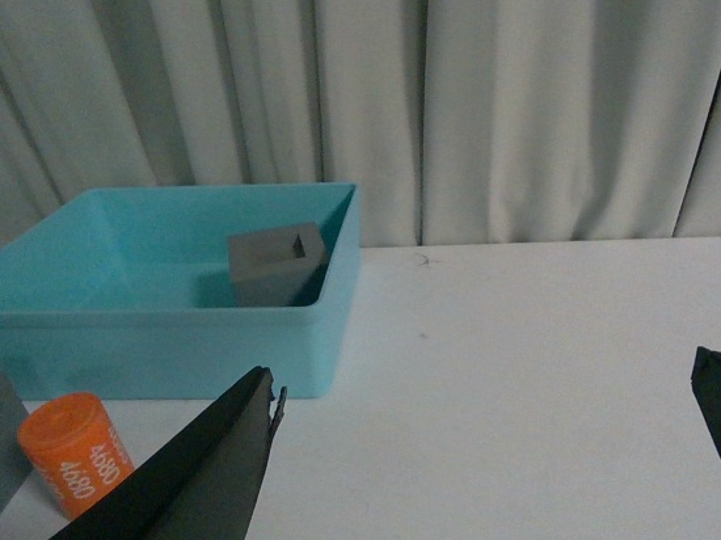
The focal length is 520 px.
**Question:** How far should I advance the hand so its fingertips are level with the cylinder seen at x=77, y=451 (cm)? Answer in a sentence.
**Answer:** Along the gripper's pointing direction, the cylinder seen at x=77, y=451 lies ahead of the fingertips by 13.9 cm.

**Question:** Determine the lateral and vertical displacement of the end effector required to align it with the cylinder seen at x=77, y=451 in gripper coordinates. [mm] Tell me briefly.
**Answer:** You'd move 220 mm to the left and 196 mm down.

